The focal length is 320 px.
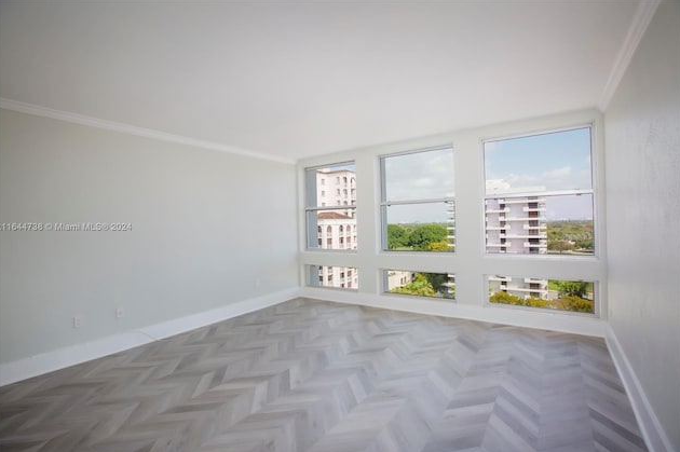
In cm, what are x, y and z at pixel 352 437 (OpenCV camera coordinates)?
(8, 138, 210)

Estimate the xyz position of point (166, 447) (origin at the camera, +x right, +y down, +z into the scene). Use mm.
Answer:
(-1106, 1413, 2049)

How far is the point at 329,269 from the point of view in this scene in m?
6.06

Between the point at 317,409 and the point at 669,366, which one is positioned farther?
the point at 317,409

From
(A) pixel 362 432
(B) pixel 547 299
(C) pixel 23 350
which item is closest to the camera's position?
(A) pixel 362 432

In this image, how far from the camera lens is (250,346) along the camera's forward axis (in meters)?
3.72

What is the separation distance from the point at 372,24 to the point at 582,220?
11.5 ft

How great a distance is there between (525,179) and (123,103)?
15.4 ft

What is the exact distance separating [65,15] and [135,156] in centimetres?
230

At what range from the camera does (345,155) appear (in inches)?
221

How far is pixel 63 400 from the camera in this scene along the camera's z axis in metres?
2.65

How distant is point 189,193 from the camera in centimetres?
451

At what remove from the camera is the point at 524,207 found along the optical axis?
424cm

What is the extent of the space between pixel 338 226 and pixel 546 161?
133 inches

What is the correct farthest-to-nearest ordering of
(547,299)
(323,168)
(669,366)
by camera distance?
(323,168) → (547,299) → (669,366)

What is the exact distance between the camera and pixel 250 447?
2.02 meters

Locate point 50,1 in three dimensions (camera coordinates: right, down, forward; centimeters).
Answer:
(-159, -123, 177)

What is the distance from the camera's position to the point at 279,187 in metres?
5.93

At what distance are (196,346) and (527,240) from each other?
14.2ft

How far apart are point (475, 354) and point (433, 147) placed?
2.94 meters

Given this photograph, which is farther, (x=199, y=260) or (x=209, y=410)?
(x=199, y=260)

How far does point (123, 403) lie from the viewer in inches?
101

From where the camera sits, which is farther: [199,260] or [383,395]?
[199,260]
